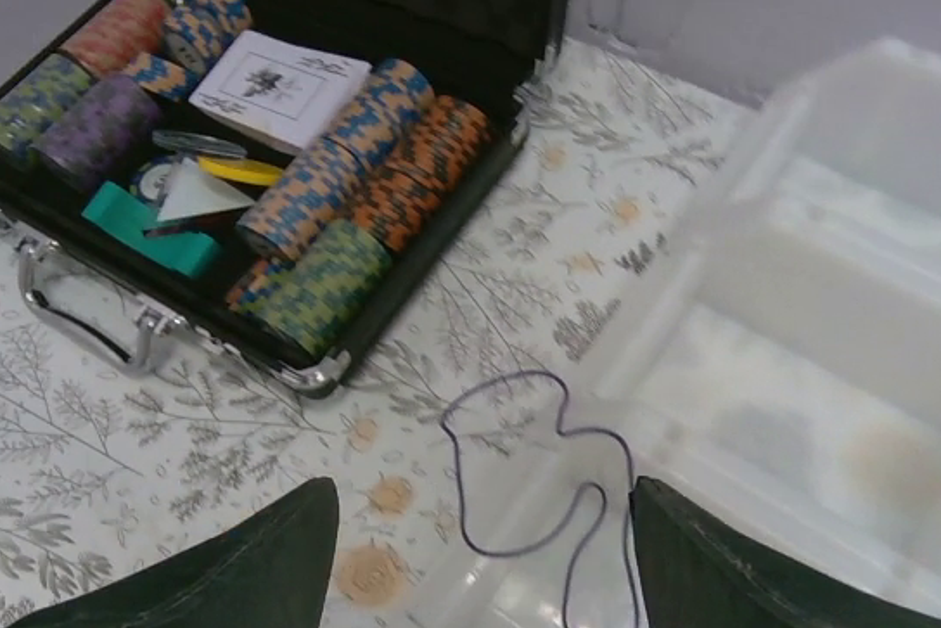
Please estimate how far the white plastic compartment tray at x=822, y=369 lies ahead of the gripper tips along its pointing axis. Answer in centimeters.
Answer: 15.2 cm.
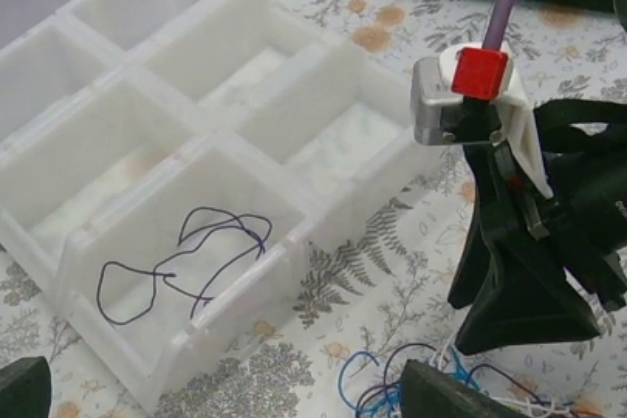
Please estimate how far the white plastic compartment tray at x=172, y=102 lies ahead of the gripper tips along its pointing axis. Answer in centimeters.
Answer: 36.5 cm.
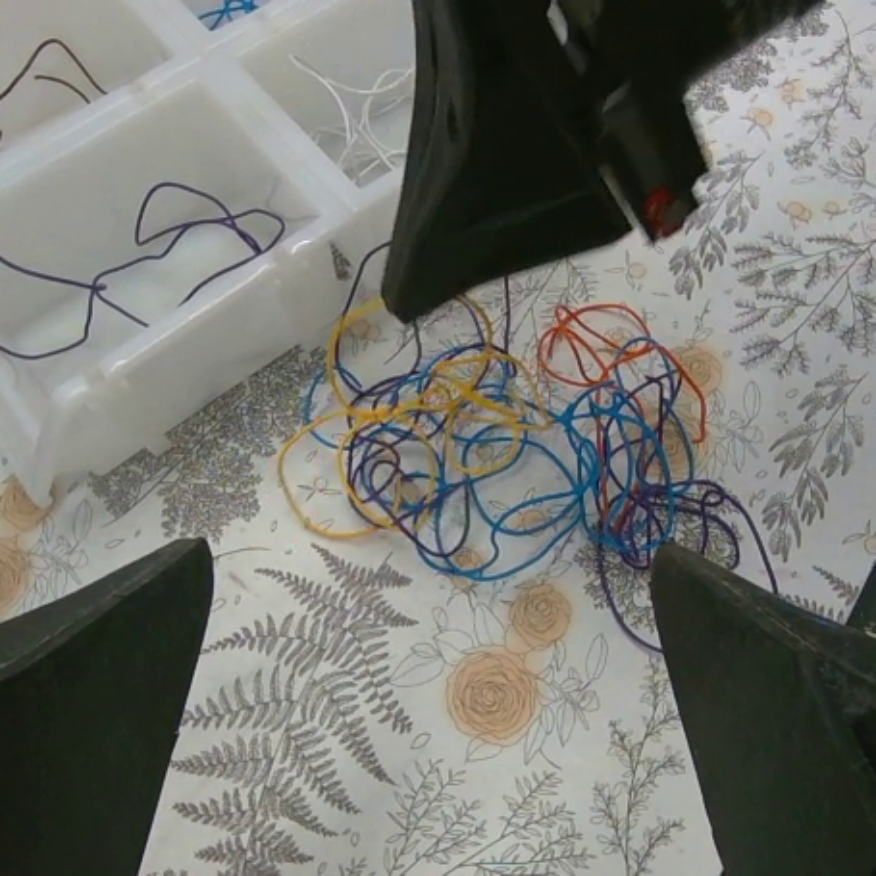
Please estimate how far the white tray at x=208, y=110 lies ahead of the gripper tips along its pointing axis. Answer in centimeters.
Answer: 27.7 cm.
